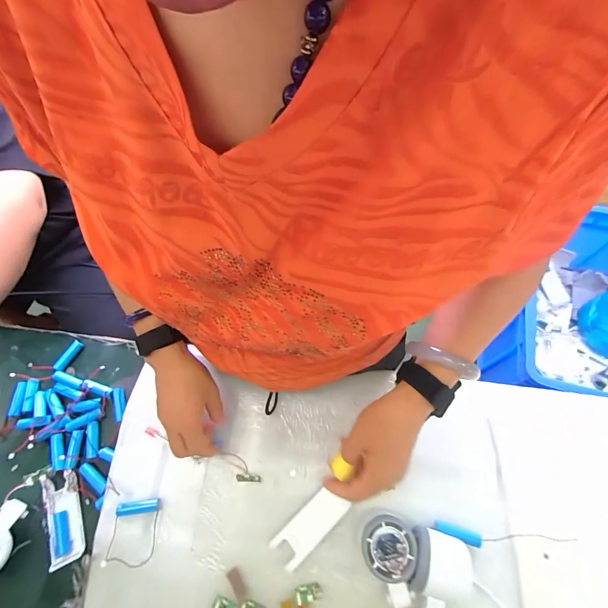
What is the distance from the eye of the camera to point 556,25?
0.109 meters

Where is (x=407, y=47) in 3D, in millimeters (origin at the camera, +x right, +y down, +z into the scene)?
(40, -99, 123)

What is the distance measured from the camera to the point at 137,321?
37.7cm

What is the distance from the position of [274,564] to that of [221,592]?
2.55 inches

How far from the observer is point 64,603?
0.381 meters

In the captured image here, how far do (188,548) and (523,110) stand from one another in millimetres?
512

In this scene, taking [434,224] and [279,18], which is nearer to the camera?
[279,18]

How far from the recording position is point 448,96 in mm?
126

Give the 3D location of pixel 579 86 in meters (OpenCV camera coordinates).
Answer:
(0.104, -0.082, 0.120)

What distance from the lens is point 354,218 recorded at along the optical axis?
0.172 metres

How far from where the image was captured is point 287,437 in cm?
43.3

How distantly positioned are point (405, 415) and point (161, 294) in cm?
25.0

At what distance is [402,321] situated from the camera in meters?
0.214

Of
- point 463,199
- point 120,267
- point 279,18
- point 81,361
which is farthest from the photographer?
point 81,361

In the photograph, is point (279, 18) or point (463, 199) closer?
point (279, 18)

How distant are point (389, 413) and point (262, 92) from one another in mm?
289

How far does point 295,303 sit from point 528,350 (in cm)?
51.7

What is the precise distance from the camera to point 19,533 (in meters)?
0.402

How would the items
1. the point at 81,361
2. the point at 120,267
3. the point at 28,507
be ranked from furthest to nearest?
the point at 81,361, the point at 28,507, the point at 120,267

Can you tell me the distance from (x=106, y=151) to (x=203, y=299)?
10.8 cm

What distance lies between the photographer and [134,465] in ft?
1.387

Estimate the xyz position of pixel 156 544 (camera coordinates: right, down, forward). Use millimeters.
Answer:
(-179, 292, 387)

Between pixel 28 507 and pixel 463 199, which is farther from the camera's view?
pixel 28 507
